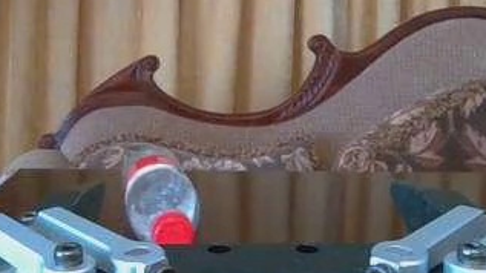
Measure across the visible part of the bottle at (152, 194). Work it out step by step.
Real size ≈ 6.4 cm
Edge pixels: (124, 194), (197, 194)
Apparent size = 197 - 124 = 73 px
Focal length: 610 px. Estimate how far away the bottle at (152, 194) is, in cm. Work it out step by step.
Distance from the camera = focal length * real size / apparent size = 610 * 6.4 / 73 = 53.5 cm
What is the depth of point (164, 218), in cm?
47.1
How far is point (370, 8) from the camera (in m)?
2.55
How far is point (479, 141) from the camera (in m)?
1.71
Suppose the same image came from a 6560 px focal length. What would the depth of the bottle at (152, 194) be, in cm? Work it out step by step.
Distance from the camera = focal length * real size / apparent size = 6560 * 6.4 / 73 = 575.1 cm
